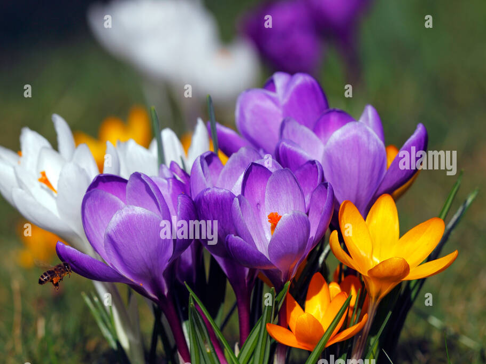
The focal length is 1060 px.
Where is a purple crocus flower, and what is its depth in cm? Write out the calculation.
Pixel: (218, 210)
Endpoints: (214, 153), (242, 342)
Size in pixels = √((242 - 214)² + (342 - 153)²) = 191 px
Physical size ≈ 6.8 cm
Depth = focal length × physical size / size in pixels = 1060 × 6.8 / 191 = 37.7 cm
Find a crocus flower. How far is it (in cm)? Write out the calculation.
Pixel: (133, 238)
Endpoints: (114, 175), (184, 358)
Size in pixels = √((184 - 114)² + (358 - 175)²) = 196 px
Physical size ≈ 6.8 cm
Depth = focal length × physical size / size in pixels = 1060 × 6.8 / 196 = 36.8 cm
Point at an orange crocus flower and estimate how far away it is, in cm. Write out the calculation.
Pixel: (386, 247)
Endpoints: (333, 231), (448, 265)
Size in pixels = √((448 - 333)² + (265 - 231)²) = 120 px
Physical size ≈ 4.3 cm
Depth = focal length × physical size / size in pixels = 1060 × 4.3 / 120 = 38.0 cm
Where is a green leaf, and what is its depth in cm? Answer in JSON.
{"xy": [313, 362], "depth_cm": 38.1}
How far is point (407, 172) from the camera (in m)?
0.386
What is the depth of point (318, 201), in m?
0.367
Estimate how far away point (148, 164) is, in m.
0.413
